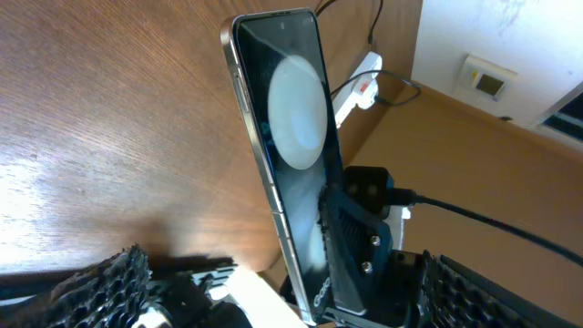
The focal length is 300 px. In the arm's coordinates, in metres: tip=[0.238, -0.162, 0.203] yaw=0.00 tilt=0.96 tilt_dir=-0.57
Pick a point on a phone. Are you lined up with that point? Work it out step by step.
Phone: at (290, 128)
Spot straight below the gripper: (16, 37)
Gap right in the picture ≈ 0.054 m
Gap up in the picture ≈ -0.007 m
Picture right, in the arm's axes = (cos(yaw), sin(yaw)) = (cos(0.00), sin(0.00)) = (1.000, 0.000)
Picture up, in the arm's axes = (-sin(yaw), cos(yaw)) = (0.000, 1.000)
Move = gap right * picture right + gap up * picture up = 0.054 * (1.000, 0.000) + (-0.007) * (0.000, 1.000) = (0.054, -0.007) m
Goal = tip + move = (0.238, -0.162) + (0.054, -0.007) = (0.292, -0.169) m
Distance to move = sqrt(0.054^2 + (-0.007)^2) = 0.054 m
Lined up (within 0.02 m)? 0.054 >= 0.02, so no
